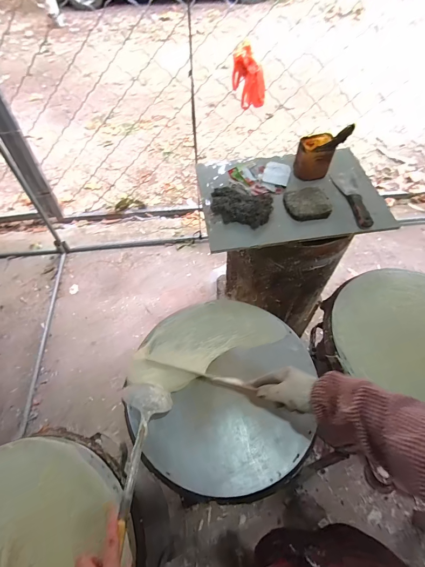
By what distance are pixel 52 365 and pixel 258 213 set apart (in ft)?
4.323

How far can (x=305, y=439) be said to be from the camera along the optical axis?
57.3 centimetres

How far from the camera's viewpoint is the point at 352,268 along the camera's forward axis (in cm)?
182.5

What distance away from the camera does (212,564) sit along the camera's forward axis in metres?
1.083

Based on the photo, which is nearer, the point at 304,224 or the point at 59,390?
the point at 304,224

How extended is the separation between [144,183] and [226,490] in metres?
2.329

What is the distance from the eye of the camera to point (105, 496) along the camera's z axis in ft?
1.679

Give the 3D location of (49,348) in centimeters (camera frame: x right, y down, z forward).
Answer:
(-84.5, 33.4, 155.8)

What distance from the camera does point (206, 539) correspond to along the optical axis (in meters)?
1.112

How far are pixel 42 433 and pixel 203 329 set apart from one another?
38.0cm

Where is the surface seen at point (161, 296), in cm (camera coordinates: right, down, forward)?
(-29.1, 7.5, 171.5)

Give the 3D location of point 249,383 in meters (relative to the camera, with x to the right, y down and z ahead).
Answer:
(0.071, 0.191, 0.573)

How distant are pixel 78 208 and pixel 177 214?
2.583 feet

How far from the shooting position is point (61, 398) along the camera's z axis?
1.405 m

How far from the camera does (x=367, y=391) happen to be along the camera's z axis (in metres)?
0.433

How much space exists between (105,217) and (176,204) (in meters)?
0.527

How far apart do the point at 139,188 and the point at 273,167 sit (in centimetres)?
176.5

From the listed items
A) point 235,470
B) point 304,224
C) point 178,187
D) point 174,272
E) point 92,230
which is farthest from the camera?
point 178,187

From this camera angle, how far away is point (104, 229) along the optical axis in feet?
6.719

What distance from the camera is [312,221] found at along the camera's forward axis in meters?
0.779

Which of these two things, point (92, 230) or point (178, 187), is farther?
point (178, 187)

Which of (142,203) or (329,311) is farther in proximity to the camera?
(142,203)

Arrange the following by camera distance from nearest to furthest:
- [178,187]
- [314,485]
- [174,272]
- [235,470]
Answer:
[235,470]
[314,485]
[174,272]
[178,187]
